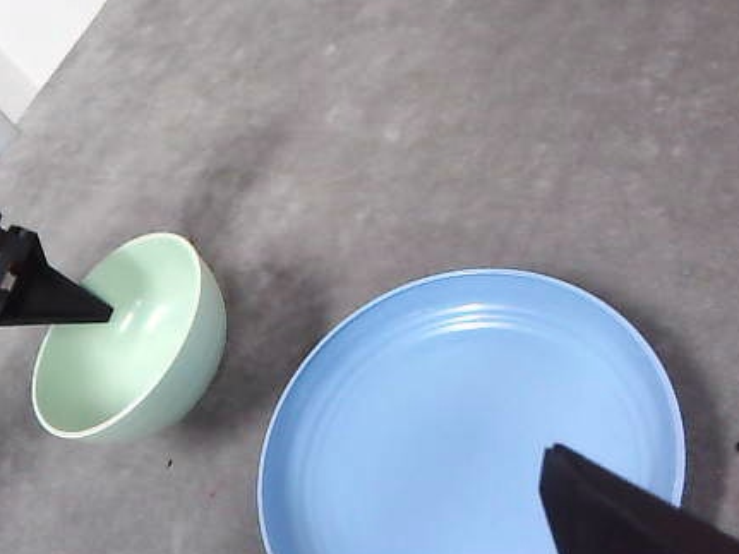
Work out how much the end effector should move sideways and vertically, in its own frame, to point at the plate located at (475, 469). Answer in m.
right: 0.103 m; down: 0.142 m
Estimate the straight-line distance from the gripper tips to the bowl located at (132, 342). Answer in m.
0.401 m
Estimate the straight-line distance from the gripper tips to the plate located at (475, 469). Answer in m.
0.271 m
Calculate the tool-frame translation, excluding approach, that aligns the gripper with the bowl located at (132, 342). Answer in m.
left: 0.083 m; down: 0.150 m
